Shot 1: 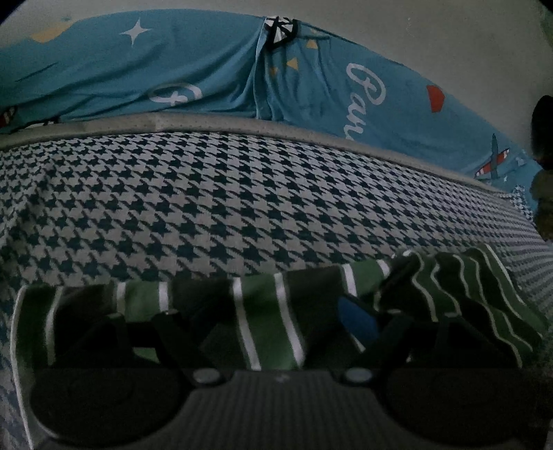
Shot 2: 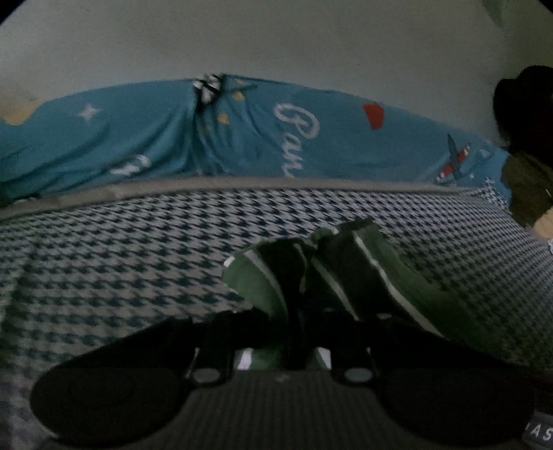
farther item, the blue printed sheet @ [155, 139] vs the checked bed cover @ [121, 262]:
The blue printed sheet
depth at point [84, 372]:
51 mm
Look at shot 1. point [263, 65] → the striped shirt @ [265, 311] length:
310 mm
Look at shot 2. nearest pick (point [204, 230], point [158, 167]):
Point [204, 230]
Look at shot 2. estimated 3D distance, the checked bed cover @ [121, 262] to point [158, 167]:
185 mm
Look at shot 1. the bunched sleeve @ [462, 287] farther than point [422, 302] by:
29 mm
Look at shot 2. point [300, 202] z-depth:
382 mm
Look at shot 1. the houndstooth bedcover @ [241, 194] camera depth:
234 mm
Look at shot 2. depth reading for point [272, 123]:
396 mm
